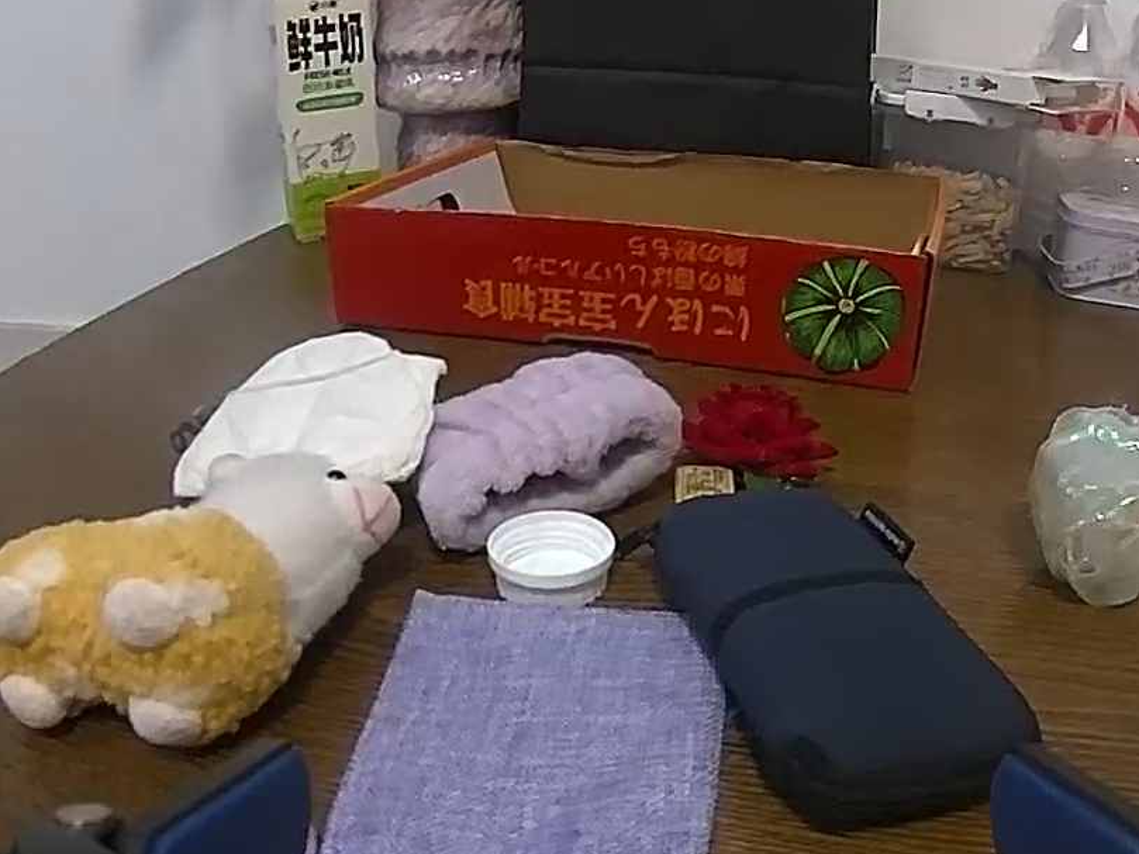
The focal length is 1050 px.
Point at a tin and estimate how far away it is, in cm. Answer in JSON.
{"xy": [1125, 252], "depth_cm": 64.0}
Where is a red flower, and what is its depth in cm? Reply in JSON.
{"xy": [759, 431], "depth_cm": 39.6}
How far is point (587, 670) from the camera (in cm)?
29.4
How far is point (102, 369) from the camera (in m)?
0.52
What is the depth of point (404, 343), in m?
0.55
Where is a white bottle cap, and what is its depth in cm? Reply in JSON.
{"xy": [551, 555], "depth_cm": 33.5}
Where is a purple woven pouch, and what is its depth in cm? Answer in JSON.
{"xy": [527, 794], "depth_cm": 25.2}
